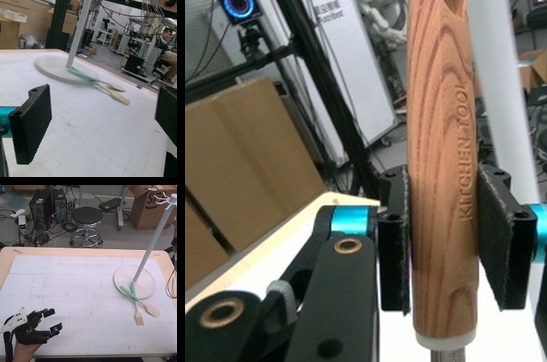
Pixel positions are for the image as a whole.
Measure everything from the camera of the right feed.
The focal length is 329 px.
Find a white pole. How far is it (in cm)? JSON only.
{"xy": [502, 91], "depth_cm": 15.6}
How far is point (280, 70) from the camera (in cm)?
142.8
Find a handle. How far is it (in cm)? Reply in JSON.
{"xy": [440, 165], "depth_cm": 9.6}
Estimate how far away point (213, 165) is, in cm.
188.8
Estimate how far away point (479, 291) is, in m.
0.470
